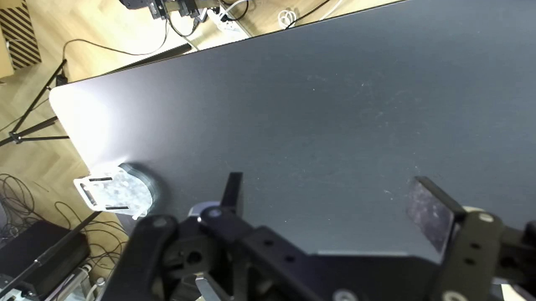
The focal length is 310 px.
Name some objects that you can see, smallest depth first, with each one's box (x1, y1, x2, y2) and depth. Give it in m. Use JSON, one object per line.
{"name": "clear plastic object", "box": [74, 164, 155, 219], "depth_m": 0.942}
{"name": "white cable", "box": [278, 10, 297, 29], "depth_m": 1.330}
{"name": "white power strip", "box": [207, 6, 252, 41], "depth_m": 1.414}
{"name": "black tripod", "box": [0, 59, 69, 147], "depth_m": 1.511}
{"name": "cardboard box", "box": [0, 0, 41, 78], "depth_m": 1.776}
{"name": "black box", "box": [0, 221, 89, 301], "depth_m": 2.338}
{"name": "black cable", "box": [0, 173, 128, 270], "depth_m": 2.595}

